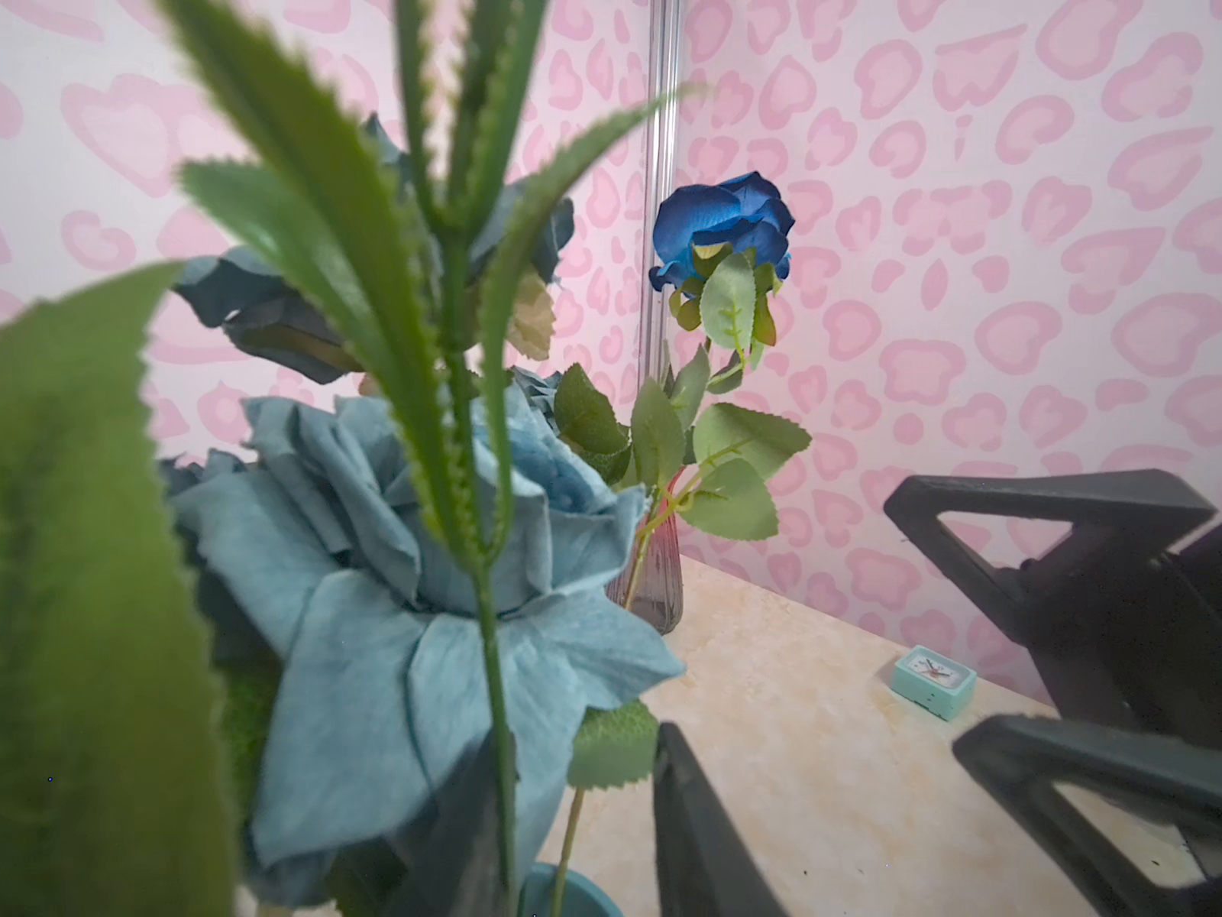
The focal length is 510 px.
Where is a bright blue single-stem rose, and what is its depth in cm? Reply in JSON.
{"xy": [733, 212], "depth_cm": 23.7}
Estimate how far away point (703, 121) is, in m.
0.738
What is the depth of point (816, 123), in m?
0.645
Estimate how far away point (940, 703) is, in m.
0.527
